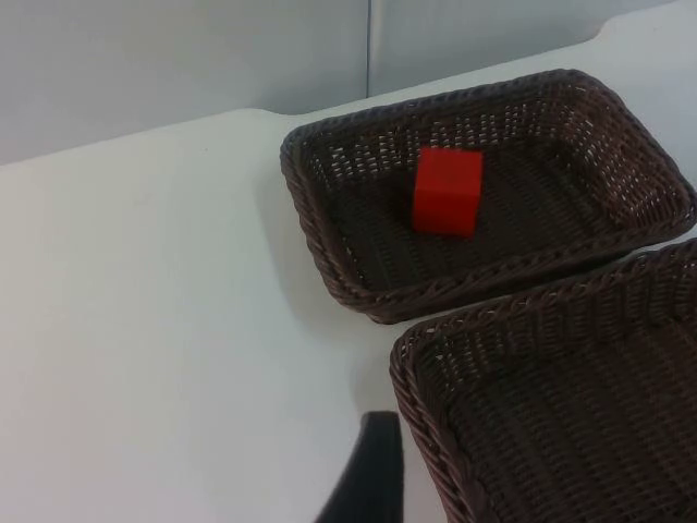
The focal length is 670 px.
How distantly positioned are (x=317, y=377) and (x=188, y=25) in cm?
32.6

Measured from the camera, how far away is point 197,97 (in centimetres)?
64.1

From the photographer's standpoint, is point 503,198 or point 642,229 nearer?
point 642,229

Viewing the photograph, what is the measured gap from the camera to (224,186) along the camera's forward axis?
606 millimetres

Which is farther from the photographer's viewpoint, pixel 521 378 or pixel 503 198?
pixel 503 198

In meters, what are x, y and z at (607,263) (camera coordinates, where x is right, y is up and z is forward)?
(0.186, 0.007, 0.491)

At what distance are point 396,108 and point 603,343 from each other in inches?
9.88

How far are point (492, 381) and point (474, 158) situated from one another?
0.578 feet

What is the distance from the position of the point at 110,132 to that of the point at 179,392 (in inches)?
11.19

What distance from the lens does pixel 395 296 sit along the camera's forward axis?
448 millimetres

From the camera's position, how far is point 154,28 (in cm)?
57.2

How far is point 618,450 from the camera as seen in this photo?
0.45 meters

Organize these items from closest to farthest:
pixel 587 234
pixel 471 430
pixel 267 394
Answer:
pixel 471 430 → pixel 267 394 → pixel 587 234

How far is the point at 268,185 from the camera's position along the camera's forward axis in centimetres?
60.7

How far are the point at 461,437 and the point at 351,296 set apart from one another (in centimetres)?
12.1

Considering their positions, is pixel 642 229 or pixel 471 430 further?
pixel 642 229

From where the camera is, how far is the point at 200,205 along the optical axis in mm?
593

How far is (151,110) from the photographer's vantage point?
2.078 feet

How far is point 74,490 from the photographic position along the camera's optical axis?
1.454 ft

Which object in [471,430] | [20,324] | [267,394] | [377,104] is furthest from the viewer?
[377,104]

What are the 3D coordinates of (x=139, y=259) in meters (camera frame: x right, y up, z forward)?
(-0.177, 0.011, 0.556)

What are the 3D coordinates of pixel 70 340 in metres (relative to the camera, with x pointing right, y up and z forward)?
(-0.214, -0.051, 0.511)

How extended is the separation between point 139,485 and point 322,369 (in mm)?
146
